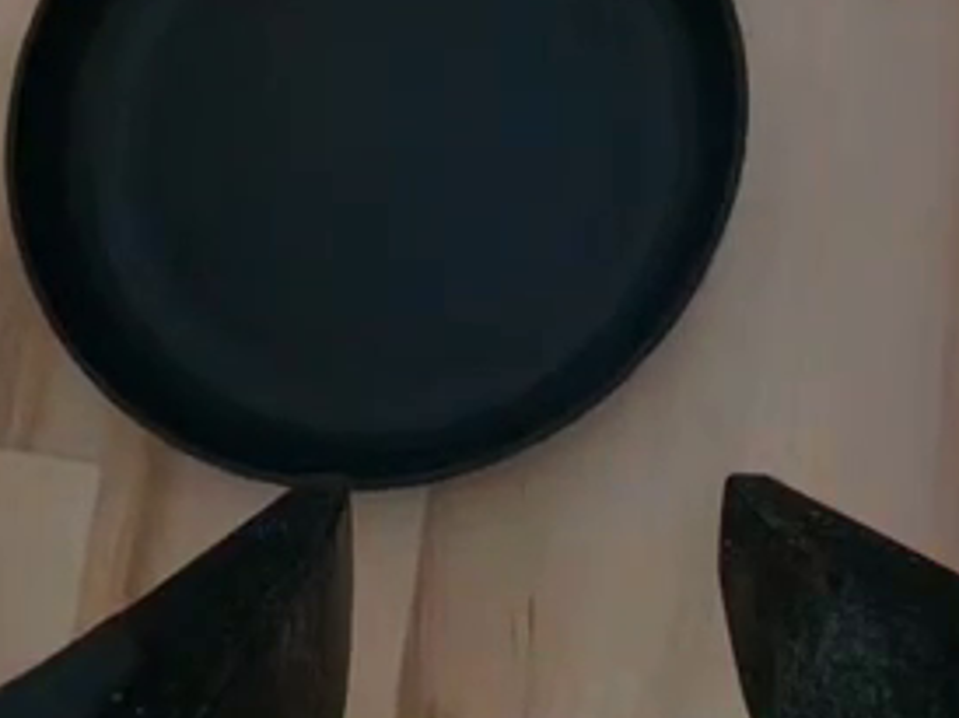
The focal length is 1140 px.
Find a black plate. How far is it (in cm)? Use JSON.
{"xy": [379, 124], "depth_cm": 31.4}
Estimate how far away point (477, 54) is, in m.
0.313
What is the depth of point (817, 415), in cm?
29.0
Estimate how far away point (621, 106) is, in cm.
30.3
